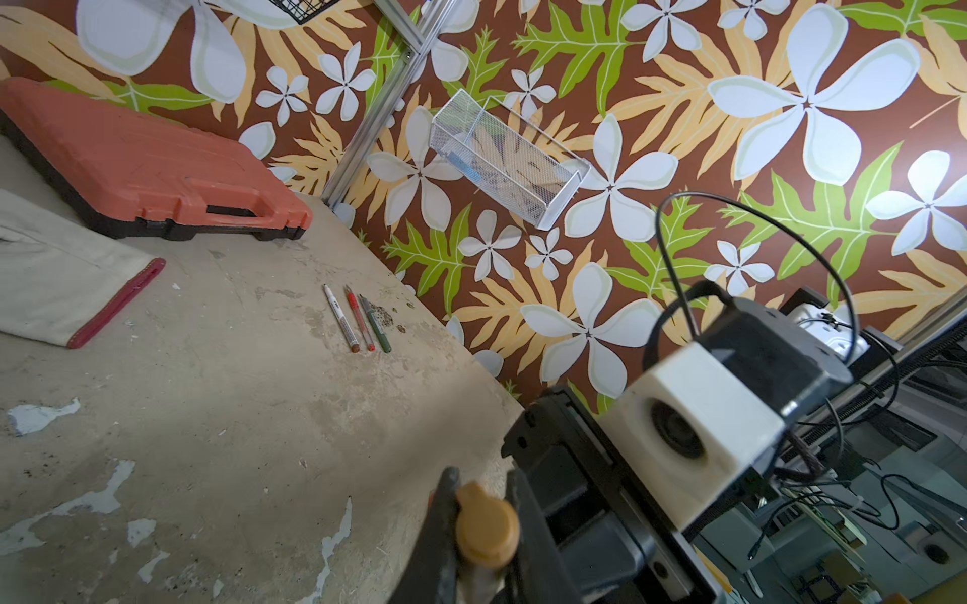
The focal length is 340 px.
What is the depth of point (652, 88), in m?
0.615
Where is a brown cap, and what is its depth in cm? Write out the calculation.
Location: (488, 525)
Opposite edges: (456, 525), (519, 526)
Span in the image = √((519 - 456)² + (526 - 525)²) = 63 px
Actual span ≈ 1.3 cm
Depth = focal length · actual span / span in the image = 340 · 1.3 / 63 = 7.0 cm
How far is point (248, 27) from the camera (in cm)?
48.5
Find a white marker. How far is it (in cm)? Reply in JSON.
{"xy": [337, 311], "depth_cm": 49.6}
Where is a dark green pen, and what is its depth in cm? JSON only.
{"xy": [367, 307], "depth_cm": 56.1}
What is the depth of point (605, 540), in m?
0.128
